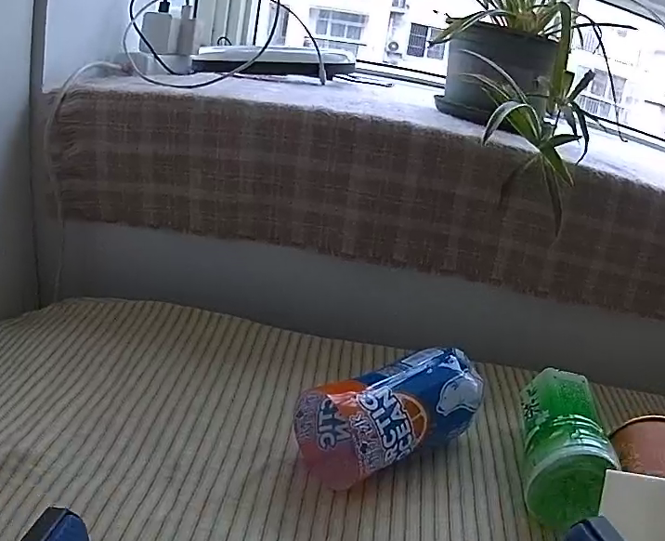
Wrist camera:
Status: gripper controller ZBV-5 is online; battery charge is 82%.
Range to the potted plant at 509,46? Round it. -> Around 0.56 metres.
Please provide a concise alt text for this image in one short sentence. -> Two colourful containers lie on a striped fabric surface below a windowsill with a potted plant.
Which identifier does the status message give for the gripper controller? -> The identifier is ZBV-5.
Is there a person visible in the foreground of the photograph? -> No, there is not.
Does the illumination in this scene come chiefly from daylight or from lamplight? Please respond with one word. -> Daylight
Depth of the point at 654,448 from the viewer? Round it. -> Around 0.34 metres.
